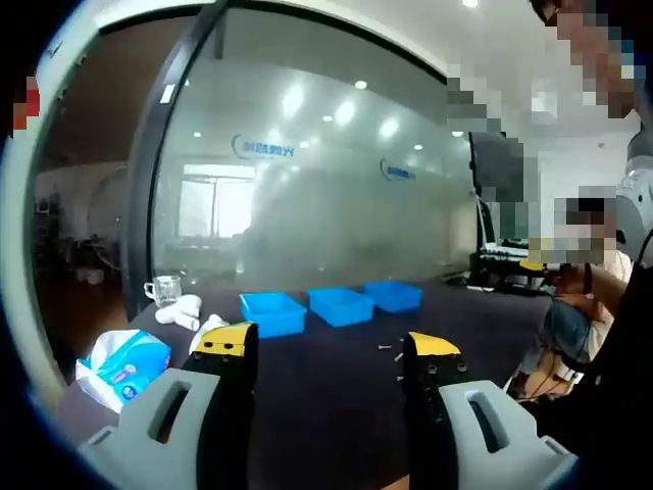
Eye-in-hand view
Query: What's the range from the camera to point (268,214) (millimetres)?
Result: Point (268,214) lies at roughly 739 millimeters from the camera.
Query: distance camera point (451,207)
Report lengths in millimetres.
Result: Relative to the camera, point (451,207) sits at a depth of 1206 millimeters.
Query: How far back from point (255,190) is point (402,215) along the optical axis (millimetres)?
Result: Point (402,215) is farther from the camera than point (255,190) by 299 millimeters.
